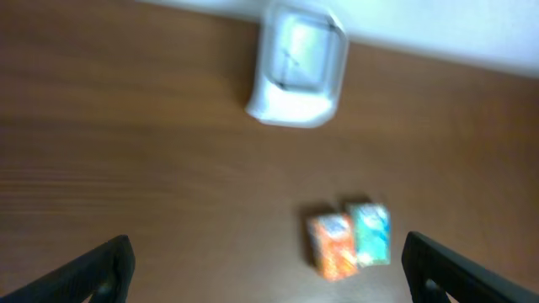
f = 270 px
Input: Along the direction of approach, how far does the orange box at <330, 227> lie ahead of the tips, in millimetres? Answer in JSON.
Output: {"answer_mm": 203}
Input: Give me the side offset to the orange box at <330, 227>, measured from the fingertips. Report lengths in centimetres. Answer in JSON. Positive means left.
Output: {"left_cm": -7.7}
